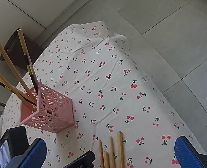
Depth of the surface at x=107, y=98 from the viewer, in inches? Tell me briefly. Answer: Depth: 12.6 inches.
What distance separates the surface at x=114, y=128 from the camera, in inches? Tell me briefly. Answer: About 11.1 inches from the camera.
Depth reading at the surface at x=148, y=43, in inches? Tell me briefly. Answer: 25.7 inches or so.
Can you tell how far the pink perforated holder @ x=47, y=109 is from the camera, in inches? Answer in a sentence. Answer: The camera is 11.5 inches from the pink perforated holder @ x=47, y=109.
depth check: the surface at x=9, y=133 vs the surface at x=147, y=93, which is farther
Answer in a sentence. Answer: My answer is the surface at x=147, y=93.
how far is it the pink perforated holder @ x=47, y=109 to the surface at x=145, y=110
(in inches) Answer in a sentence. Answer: It comes to 7.1 inches.
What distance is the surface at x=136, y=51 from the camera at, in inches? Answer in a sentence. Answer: I'd say 26.4 inches.
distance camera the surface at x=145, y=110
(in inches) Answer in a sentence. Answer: It's roughly 10.3 inches from the lens.
